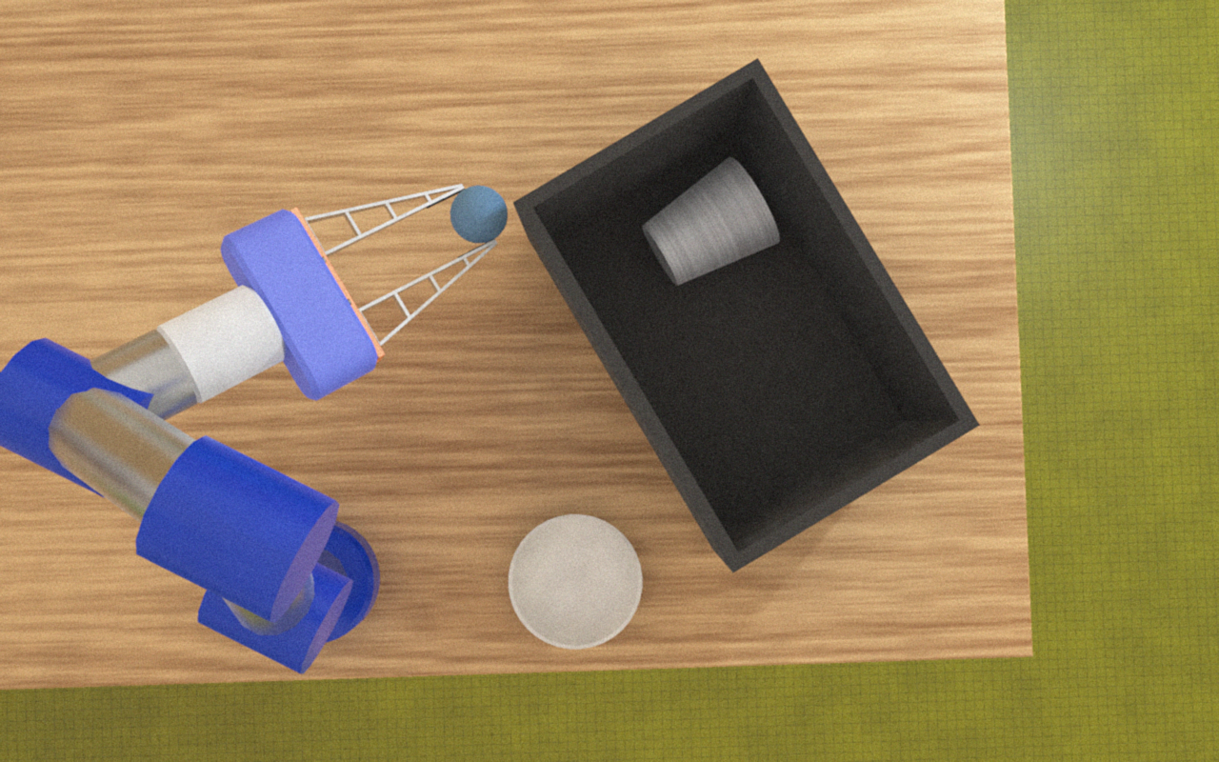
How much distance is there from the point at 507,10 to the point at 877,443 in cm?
47.1

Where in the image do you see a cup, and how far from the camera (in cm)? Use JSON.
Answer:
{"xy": [711, 224], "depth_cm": 98.2}

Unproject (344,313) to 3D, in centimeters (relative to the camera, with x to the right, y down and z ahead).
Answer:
(-18.2, -4.6, 87.0)

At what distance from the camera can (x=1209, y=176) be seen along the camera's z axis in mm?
1803

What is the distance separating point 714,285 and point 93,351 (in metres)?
0.52

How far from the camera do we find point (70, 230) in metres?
1.06

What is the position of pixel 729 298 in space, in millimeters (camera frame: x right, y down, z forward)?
(99, -68, 1053)

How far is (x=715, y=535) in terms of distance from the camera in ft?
2.88

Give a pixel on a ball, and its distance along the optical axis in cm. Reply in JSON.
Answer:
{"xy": [478, 214], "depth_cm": 92.4}

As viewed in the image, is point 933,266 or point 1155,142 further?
point 1155,142

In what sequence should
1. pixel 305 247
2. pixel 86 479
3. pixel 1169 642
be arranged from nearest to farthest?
pixel 86 479, pixel 305 247, pixel 1169 642

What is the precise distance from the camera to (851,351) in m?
1.05

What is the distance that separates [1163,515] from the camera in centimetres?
178.4

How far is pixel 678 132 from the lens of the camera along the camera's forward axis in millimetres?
929

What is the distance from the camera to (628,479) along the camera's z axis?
1.05 m

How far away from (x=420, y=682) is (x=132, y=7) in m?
1.03

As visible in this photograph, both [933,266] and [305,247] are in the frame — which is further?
[933,266]

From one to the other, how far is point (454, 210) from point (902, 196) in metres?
0.38

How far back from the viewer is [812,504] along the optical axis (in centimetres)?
89.6
